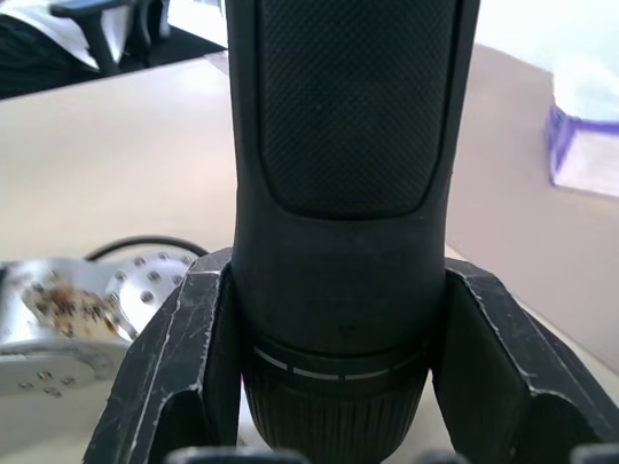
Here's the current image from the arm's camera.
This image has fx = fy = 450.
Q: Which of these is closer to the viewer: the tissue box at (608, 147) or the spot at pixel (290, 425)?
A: the spot at pixel (290, 425)
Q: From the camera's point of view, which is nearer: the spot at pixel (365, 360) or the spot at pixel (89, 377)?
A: the spot at pixel (365, 360)
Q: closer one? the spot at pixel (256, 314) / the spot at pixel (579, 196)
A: the spot at pixel (256, 314)
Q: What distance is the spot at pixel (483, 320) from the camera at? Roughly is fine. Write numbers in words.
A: three inches
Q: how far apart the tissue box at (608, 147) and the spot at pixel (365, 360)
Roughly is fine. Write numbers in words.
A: sixteen inches
